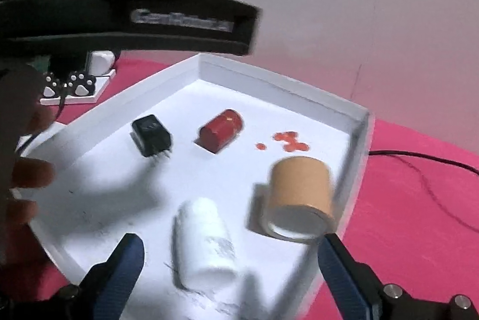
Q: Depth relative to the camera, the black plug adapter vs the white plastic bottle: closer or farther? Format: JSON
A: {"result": "farther"}
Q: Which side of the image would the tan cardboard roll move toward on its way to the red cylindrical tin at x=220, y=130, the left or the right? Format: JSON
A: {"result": "left"}
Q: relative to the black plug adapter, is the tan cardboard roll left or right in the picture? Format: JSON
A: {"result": "right"}
